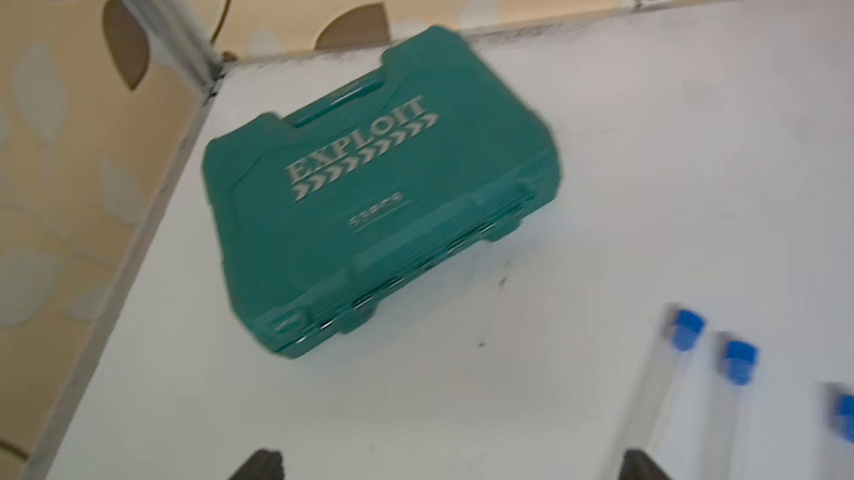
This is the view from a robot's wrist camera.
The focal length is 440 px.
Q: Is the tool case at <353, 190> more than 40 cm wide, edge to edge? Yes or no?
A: no
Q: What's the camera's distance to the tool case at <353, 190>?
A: around 30.9 cm
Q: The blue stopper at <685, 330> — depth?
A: around 26.4 cm
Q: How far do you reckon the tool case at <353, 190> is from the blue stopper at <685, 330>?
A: around 22.9 cm
